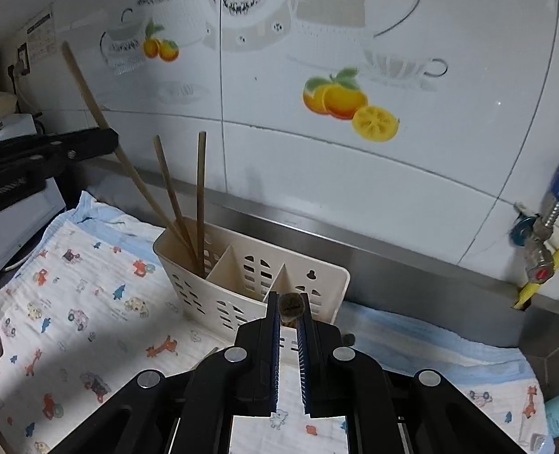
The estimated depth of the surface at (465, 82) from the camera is 185 millimetres.
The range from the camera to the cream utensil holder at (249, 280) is 333 millimetres.
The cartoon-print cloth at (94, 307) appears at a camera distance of 356 millimetres.
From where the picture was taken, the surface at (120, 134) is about 407 millimetres away.
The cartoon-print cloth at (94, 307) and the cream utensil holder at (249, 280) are 263 millimetres apart.
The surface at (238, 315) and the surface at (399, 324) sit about 239 millimetres from each other.
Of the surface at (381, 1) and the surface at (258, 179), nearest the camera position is the surface at (381, 1).
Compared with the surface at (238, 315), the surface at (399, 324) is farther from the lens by 91 millimetres.
